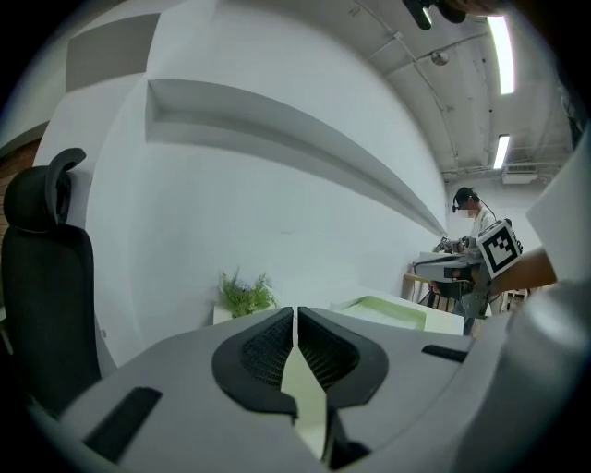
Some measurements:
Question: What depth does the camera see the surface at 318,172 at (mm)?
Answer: Around 641 mm.

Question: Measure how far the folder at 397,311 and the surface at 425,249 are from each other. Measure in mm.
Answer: I get 2147 mm.

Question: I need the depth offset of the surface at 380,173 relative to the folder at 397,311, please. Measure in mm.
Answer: About 375 mm further away.

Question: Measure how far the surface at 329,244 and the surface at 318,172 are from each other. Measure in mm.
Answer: approx 363 mm

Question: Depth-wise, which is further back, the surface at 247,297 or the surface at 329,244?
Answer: The surface at 329,244 is deeper.

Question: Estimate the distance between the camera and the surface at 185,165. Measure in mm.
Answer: Around 372 mm.

